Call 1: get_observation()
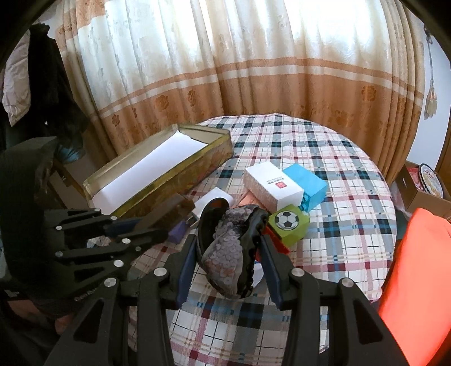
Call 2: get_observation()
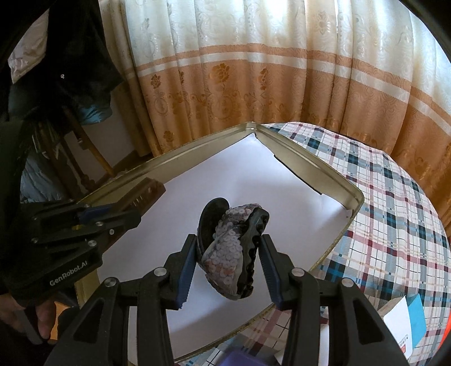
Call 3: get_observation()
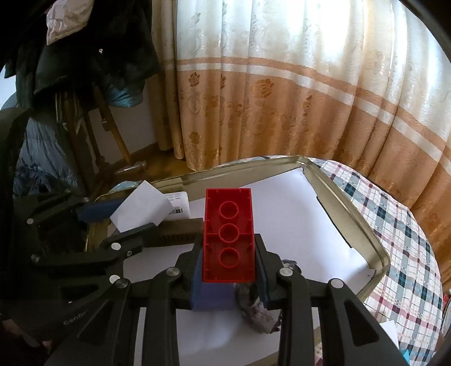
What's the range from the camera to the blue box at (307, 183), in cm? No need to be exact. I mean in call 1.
Approximately 21 cm.
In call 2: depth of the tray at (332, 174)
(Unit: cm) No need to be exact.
17 cm from the camera.
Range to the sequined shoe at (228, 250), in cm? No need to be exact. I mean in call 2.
About 10 cm.
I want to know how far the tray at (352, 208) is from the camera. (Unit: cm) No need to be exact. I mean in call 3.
It's about 17 cm away.
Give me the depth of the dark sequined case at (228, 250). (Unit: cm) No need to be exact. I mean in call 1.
Its depth is about 10 cm.
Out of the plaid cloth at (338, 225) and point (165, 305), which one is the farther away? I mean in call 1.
That would be the plaid cloth at (338, 225).
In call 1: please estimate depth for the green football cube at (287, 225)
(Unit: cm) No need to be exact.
The green football cube at (287, 225) sits about 17 cm away.
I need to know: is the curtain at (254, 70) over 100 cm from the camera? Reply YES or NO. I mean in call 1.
NO
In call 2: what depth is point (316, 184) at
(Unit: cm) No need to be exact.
20 cm or so.
